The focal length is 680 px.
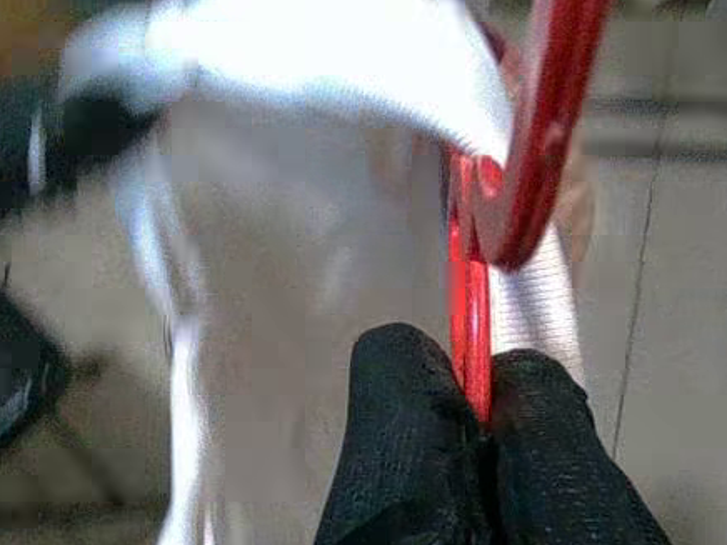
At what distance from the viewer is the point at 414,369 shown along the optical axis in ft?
0.25

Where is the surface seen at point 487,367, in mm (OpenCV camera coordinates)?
(15, 11, 80)

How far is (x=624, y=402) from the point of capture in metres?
0.86

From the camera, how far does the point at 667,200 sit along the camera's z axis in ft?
3.41

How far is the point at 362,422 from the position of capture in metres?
0.07

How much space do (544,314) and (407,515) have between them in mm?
56

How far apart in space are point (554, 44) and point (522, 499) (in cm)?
4.1

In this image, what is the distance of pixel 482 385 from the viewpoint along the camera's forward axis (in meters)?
0.08

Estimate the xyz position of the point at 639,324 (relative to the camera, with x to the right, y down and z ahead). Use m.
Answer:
(0.387, 0.072, 0.917)

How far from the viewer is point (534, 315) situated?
10.5 centimetres

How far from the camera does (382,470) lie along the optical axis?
0.06 meters

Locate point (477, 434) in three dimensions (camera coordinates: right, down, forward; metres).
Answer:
(0.012, 0.017, 0.070)

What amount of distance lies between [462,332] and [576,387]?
0.02 metres

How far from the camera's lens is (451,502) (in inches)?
2.33

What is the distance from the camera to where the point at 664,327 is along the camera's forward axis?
0.91 metres
